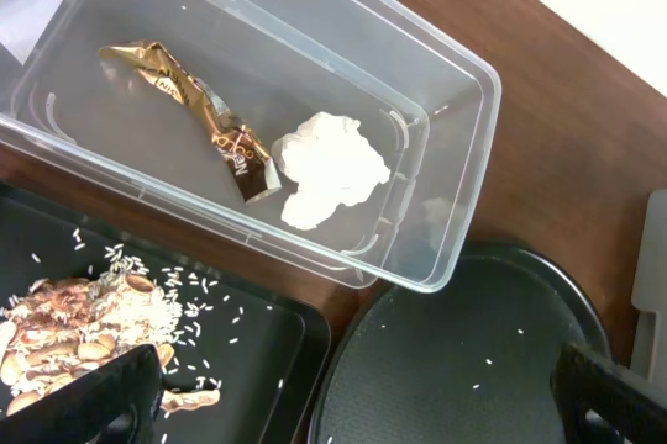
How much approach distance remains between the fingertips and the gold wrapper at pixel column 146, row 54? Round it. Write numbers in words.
twenty-three centimetres

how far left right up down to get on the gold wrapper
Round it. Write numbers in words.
fifteen centimetres to the left / six centimetres up

